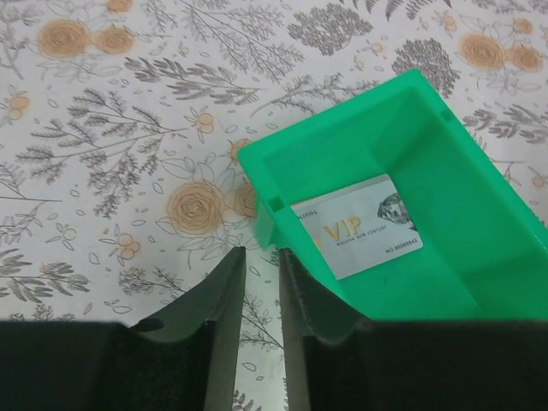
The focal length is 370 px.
the spot at (529, 42) minus the spot at (17, 233) depth: 104mm
the spot at (109, 258) minus the spot at (19, 350) depth: 207mm
the spot at (18, 20) minus the spot at (374, 280) depth: 43mm
the spot at (187, 92) z-depth: 286mm
3D distance between the spot at (109, 258) and the spot at (17, 233): 63mm
